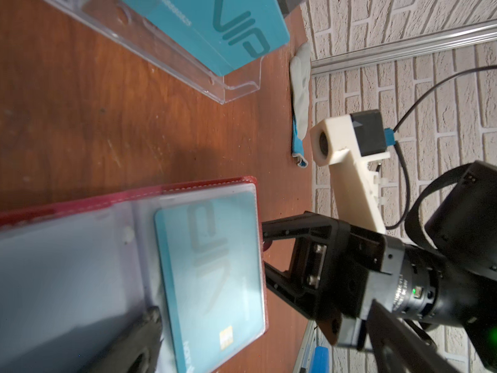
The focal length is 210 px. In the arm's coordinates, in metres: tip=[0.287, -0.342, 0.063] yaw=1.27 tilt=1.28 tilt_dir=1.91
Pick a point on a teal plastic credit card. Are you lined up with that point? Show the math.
Teal plastic credit card: at (208, 283)
Spot straight below the gripper: (222, 309)
Error right in the image ≈ -0.007 m
Error up in the image ≈ 0.012 m
Image right, in the arm's axes = (cos(yaw), sin(yaw)) = (cos(1.27), sin(1.27)) = (0.296, 0.955)
Image up, in the arm's axes = (-sin(yaw), cos(yaw)) = (-0.955, 0.296)
Move = error right × image right + error up × image up = -0.007 × (0.296, 0.955) + 0.012 × (-0.955, 0.296) = (-0.014, -0.003) m
New position = tip + move = (0.287, -0.342) + (-0.014, -0.003) = (0.273, -0.345) m
Length of the move = √((-0.014)² + (-0.003)²) = 0.014 m
Lined up (within 0.02 m)? 0.014 < 0.02, so yes
